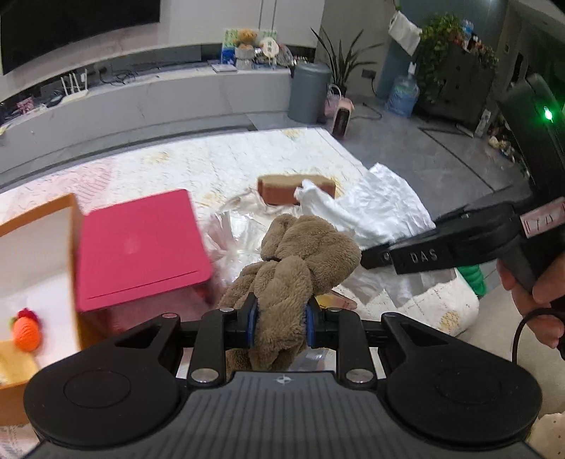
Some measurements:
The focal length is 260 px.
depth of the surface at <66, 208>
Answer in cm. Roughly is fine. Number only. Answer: 24
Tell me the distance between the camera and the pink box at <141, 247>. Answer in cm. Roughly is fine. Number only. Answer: 20
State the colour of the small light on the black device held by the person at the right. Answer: green
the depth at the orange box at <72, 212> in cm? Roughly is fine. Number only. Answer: 22
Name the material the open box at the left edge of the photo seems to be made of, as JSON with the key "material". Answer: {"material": "cardboard"}
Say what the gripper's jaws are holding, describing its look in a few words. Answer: a brown, soft-looking plush object
